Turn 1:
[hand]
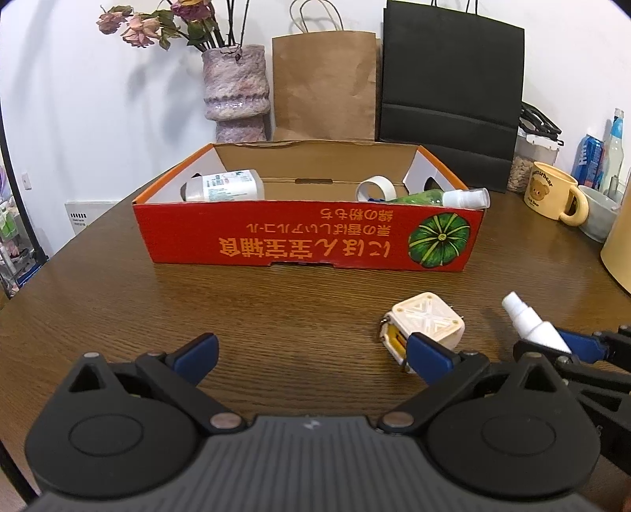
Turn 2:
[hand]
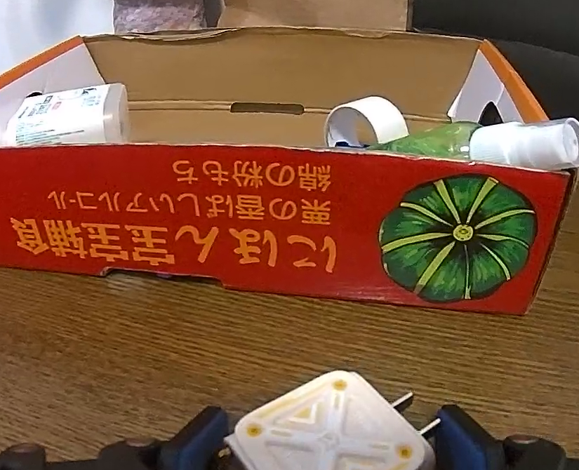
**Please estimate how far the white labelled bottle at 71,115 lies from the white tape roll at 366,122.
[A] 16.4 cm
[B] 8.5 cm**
[A] 16.4 cm

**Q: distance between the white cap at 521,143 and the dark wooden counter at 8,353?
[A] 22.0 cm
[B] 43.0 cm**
[A] 22.0 cm

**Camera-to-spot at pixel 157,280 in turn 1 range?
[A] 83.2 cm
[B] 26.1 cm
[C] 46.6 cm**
[B] 26.1 cm

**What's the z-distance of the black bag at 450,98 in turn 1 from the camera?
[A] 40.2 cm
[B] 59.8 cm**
[A] 40.2 cm

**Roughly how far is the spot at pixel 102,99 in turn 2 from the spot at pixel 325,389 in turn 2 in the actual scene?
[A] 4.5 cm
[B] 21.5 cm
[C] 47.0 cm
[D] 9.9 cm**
[B] 21.5 cm

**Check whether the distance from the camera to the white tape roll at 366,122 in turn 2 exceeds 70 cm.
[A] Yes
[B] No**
[B] No

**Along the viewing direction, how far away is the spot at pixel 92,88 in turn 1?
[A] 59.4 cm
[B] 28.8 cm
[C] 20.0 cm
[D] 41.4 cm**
[A] 59.4 cm

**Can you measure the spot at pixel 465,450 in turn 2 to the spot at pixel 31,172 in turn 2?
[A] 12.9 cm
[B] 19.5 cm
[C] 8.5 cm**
[B] 19.5 cm

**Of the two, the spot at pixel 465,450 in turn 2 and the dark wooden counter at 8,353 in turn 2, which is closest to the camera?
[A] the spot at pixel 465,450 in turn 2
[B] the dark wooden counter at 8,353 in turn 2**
[A] the spot at pixel 465,450 in turn 2

